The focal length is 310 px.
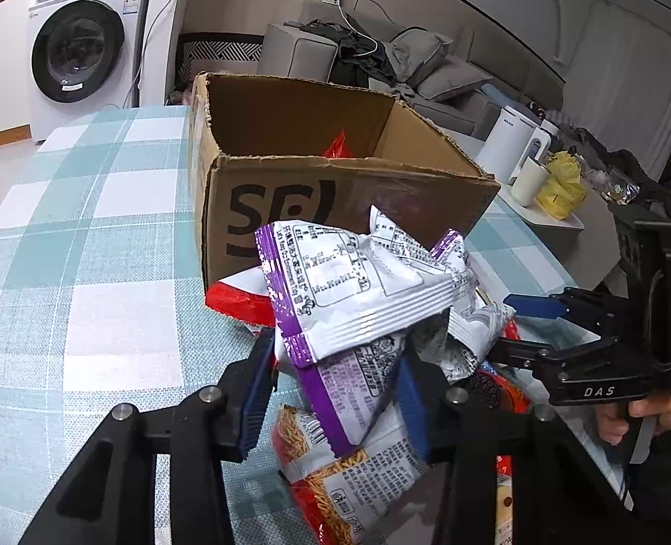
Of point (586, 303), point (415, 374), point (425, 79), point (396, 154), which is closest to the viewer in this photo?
point (415, 374)

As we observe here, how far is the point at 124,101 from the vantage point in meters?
0.98

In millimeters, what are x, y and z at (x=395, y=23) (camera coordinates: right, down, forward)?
(403, -1641, 1493)

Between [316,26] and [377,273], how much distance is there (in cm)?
155.7

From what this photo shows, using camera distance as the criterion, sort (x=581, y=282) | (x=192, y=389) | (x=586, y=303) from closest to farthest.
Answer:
(x=192, y=389) < (x=586, y=303) < (x=581, y=282)

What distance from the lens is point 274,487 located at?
0.12 metres

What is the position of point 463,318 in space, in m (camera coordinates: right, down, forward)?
(0.076, 0.028, 0.168)

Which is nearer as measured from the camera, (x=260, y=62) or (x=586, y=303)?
(x=586, y=303)

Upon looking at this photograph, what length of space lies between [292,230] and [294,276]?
0.057 ft

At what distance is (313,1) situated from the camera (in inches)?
49.42

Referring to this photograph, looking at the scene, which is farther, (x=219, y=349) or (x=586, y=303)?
(x=586, y=303)

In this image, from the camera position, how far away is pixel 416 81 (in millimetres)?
1407

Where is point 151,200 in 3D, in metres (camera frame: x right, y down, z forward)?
(-0.162, -0.061, 0.228)

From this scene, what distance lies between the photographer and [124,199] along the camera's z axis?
0.22 m

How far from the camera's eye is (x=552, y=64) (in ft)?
6.74

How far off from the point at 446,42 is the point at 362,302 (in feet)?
5.83

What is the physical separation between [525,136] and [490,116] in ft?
3.54

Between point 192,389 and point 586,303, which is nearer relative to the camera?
point 192,389

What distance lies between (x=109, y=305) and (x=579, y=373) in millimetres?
299

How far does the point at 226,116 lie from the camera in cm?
23.2

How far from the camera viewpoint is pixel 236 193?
12.6cm

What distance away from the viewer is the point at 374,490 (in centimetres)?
8.9

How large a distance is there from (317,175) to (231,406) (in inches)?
4.08
